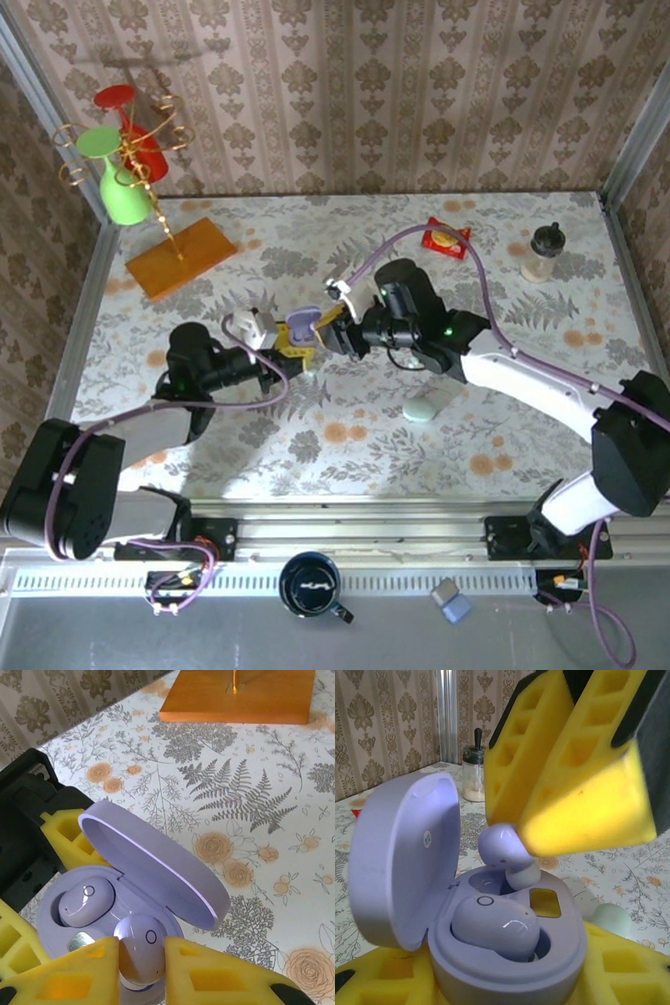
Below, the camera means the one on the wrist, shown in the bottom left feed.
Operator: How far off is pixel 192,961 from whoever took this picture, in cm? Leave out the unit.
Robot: 7.5
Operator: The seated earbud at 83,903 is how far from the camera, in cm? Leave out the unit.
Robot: 10.6
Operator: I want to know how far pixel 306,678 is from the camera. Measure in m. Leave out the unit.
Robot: 0.455
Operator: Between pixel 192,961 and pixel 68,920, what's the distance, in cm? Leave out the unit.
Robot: 5.1
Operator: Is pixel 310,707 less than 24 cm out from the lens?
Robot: Nope
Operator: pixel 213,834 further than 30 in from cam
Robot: Nope
